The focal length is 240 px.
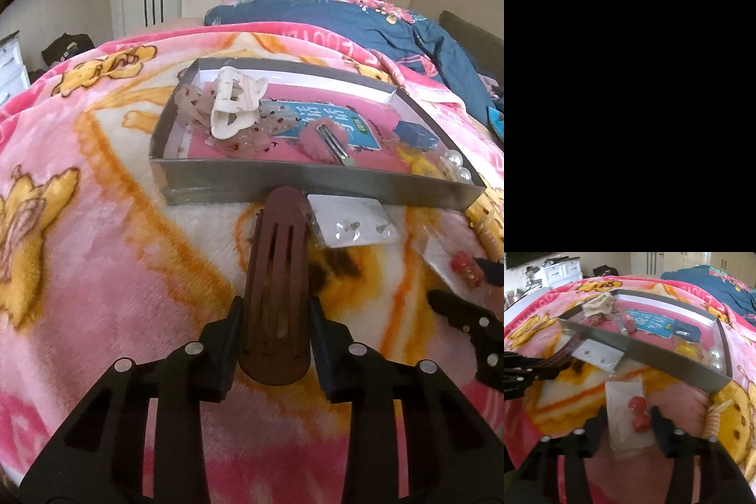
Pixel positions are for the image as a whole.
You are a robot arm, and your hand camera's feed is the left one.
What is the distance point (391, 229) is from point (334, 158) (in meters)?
0.07

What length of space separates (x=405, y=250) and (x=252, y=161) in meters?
0.12

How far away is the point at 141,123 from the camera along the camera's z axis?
20.1cm

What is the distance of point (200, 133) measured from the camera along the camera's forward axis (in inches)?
7.56

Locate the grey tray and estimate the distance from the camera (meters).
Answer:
[314, 188], 0.147 meters

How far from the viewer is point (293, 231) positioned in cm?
12.9

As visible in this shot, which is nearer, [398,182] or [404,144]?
[398,182]

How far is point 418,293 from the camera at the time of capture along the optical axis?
12.8cm

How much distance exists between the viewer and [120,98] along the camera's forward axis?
232 mm

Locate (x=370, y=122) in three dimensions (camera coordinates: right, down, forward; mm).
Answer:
(139, -157, 230)

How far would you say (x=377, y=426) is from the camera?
4.2cm

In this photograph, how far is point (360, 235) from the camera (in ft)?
0.42

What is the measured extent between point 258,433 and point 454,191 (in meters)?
0.24

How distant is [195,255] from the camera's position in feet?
0.45

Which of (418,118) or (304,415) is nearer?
(304,415)

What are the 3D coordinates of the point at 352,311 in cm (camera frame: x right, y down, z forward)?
(5.5, 3.3, 12.2)

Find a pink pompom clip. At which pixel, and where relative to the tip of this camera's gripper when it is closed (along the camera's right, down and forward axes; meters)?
(325, 141), offset (0.043, -0.116, 0.032)

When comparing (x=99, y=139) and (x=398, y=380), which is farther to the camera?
(x=99, y=139)

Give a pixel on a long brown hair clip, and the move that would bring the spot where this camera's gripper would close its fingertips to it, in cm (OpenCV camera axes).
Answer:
[278, 283], offset (0.0, -1.7, -1.5)

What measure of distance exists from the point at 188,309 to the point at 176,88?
19.2 centimetres
